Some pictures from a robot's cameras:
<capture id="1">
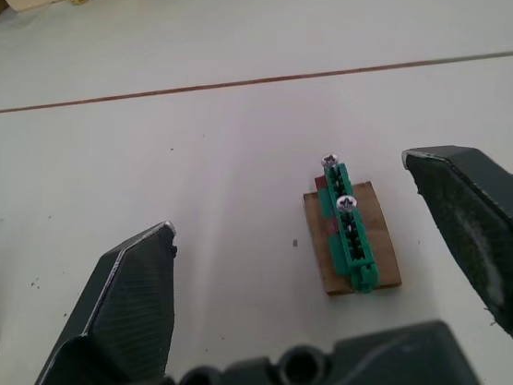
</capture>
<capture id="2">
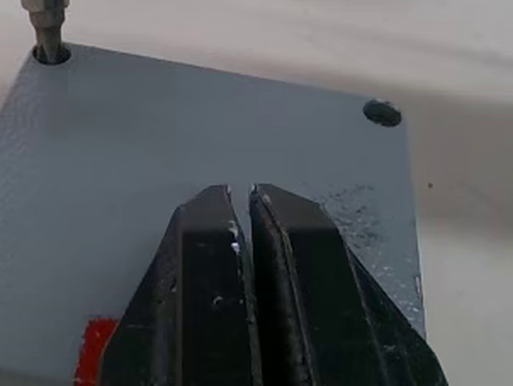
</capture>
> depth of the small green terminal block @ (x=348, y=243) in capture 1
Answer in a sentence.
The small green terminal block @ (x=348, y=243) in capture 1 lies at roughly 0.117 m from the camera.
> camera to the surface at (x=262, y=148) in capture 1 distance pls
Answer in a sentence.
The camera depth at the surface at (x=262, y=148) in capture 1 is 0.151 m.
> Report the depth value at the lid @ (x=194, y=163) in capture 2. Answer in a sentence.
Measured from the camera, the lid @ (x=194, y=163) in capture 2 is 0.118 m away.
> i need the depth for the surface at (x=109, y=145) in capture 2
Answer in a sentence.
The surface at (x=109, y=145) in capture 2 is at a depth of 0.117 m.
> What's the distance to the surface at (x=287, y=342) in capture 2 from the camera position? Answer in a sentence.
The distance between the lens and the surface at (x=287, y=342) in capture 2 is 0.069 m.
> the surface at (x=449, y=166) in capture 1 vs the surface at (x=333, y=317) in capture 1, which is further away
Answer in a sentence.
Of the surface at (x=449, y=166) in capture 1 and the surface at (x=333, y=317) in capture 1, the one sitting further away is the surface at (x=333, y=317) in capture 1.
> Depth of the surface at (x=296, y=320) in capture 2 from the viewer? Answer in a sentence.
The range from the camera to the surface at (x=296, y=320) in capture 2 is 0.069 m.
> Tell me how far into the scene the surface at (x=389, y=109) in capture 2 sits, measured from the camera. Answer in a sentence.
The surface at (x=389, y=109) in capture 2 has a depth from the camera of 0.138 m.
